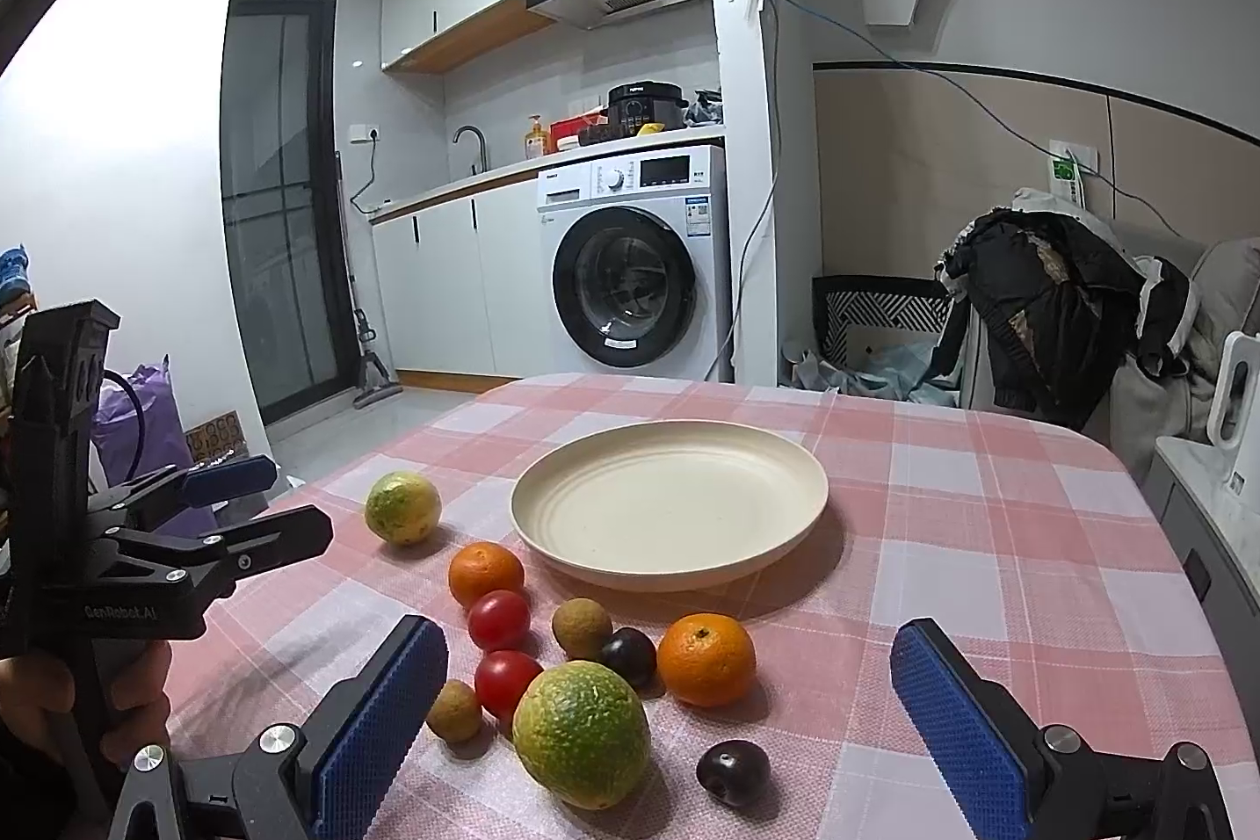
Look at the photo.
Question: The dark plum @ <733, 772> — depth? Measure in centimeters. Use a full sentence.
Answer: The dark plum @ <733, 772> lies at roughly 16.1 cm from the camera.

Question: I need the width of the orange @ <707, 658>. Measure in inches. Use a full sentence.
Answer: The span of the orange @ <707, 658> from edge to edge is 1.6 in.

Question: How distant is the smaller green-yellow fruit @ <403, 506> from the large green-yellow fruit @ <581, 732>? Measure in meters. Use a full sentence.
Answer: The segment joining the large green-yellow fruit @ <581, 732> and the smaller green-yellow fruit @ <403, 506> has a length of 0.221 m.

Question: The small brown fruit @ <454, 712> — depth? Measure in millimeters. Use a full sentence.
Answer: The camera is separated from the small brown fruit @ <454, 712> by 186 mm.

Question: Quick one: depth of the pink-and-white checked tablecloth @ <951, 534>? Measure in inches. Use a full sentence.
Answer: From where the picture was taken, the pink-and-white checked tablecloth @ <951, 534> is about 12.1 in away.

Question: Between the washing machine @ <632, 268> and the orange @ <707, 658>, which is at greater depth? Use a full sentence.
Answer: Checking the washing machine @ <632, 268> against the orange @ <707, 658>, the farther from the camera turns out to be the washing machine.

